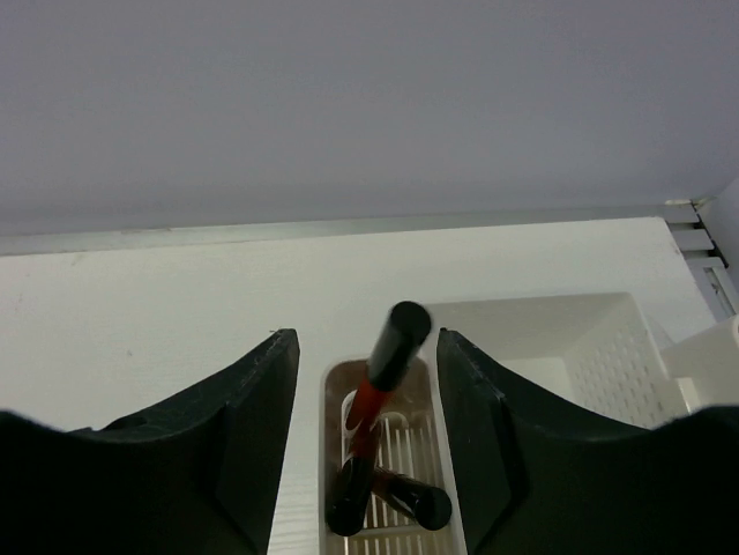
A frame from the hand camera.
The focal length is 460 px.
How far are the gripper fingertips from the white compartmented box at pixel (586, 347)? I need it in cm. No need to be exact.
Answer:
Approximately 20 centimeters
